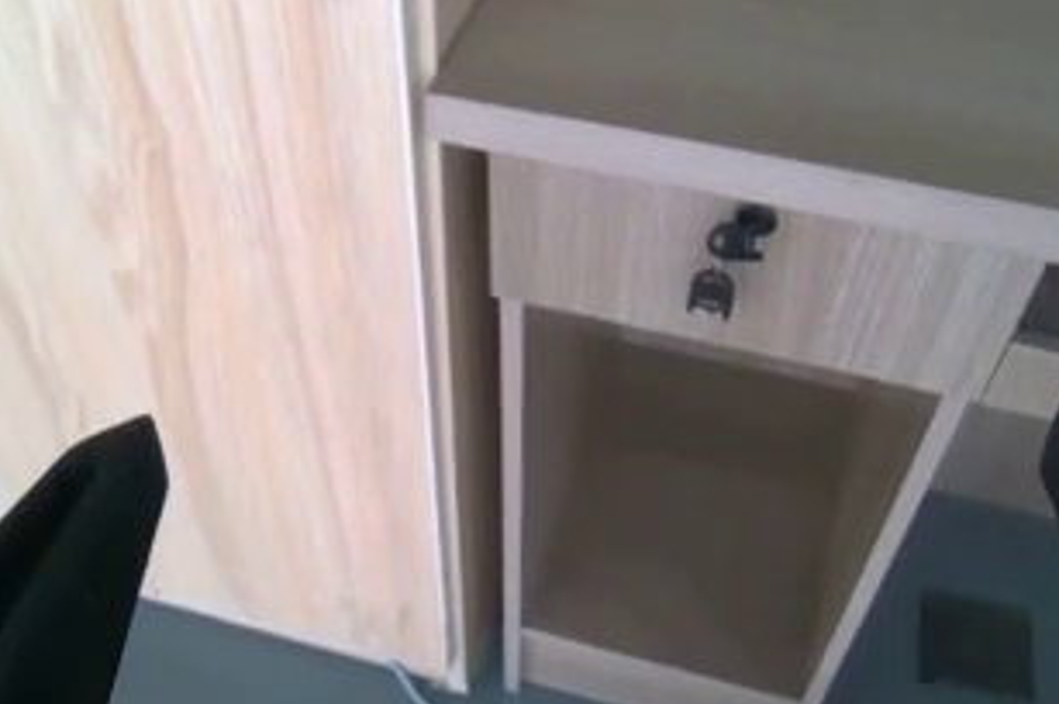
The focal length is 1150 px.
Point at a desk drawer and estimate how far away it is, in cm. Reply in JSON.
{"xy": [881, 305], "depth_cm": 63.9}
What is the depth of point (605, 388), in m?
1.18
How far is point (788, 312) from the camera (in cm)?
66.1
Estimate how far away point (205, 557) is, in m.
1.03
